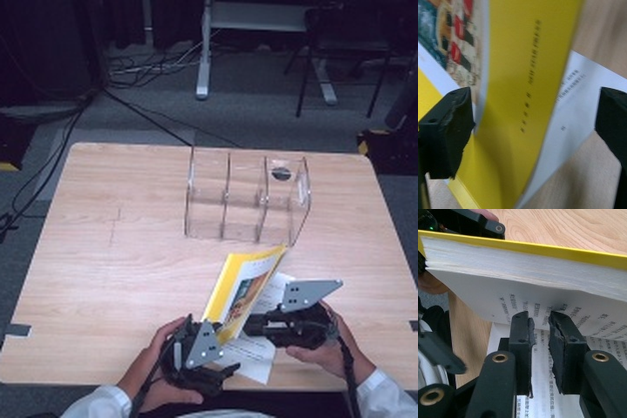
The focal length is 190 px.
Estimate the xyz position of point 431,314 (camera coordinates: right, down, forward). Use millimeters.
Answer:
(-158, 1, 328)

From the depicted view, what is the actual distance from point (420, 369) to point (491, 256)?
8.71 inches

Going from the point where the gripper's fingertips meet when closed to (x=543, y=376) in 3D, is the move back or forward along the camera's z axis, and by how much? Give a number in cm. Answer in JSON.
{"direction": "forward", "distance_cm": 5.6}

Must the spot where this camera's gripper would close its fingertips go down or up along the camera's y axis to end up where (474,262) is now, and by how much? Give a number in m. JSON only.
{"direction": "up", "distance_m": 0.032}

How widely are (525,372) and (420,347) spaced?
0.09 meters

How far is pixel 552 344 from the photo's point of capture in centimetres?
9.4

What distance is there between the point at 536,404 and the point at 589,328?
0.08 m

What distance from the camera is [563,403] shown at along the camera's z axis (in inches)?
6.01

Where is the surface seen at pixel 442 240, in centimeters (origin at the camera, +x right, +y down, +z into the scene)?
(-3.6, -3.3, 8.6)

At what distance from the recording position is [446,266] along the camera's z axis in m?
0.09

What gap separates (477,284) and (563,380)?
0.240 ft

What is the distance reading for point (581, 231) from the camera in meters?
0.30

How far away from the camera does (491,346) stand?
19.5cm

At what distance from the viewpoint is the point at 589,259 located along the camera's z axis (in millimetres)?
81

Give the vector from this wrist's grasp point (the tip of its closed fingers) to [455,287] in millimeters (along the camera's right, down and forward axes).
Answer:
(-54, -26, 13)

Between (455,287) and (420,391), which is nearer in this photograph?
(420,391)

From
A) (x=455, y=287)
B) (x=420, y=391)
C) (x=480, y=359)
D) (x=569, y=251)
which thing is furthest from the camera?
(x=480, y=359)

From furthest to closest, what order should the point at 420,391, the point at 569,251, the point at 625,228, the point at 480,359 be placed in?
the point at 625,228 → the point at 480,359 → the point at 569,251 → the point at 420,391

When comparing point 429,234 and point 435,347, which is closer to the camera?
point 429,234

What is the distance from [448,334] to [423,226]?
17.6 cm

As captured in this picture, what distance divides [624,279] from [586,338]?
0.11m

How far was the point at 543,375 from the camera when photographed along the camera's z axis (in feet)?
0.56

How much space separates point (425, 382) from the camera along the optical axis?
23.5cm

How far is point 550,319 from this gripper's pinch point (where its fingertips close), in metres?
0.009

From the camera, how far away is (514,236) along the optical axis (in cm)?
32.2

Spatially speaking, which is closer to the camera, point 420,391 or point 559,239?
point 420,391

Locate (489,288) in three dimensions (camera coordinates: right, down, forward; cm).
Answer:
(-2.0, -1.5, 11.7)
